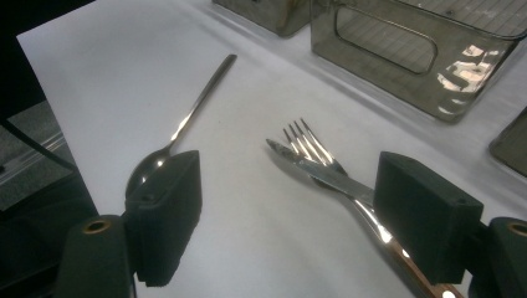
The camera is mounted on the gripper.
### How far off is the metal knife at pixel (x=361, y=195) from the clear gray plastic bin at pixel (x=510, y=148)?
3.9 inches

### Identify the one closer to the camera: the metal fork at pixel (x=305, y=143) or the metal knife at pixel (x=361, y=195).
The metal knife is closer.

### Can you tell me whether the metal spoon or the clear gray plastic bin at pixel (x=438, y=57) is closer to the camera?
The clear gray plastic bin sits closer.

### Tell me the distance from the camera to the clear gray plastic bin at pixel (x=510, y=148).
Roughly 6.8 inches.

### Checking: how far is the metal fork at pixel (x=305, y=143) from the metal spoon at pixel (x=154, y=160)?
It comes to 4.9 inches.

